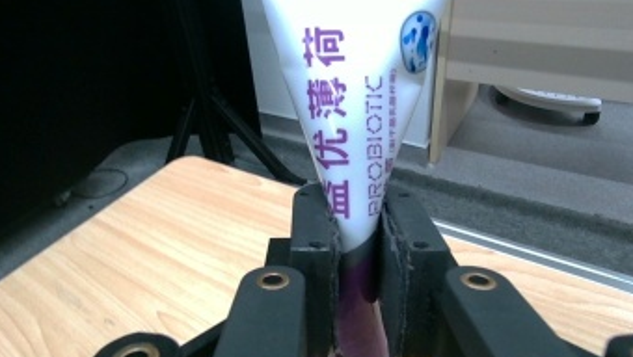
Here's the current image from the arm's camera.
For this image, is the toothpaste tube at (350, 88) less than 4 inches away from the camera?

yes

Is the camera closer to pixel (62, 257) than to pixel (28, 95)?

yes

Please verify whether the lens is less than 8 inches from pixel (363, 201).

yes

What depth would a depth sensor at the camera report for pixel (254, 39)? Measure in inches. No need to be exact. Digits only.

59

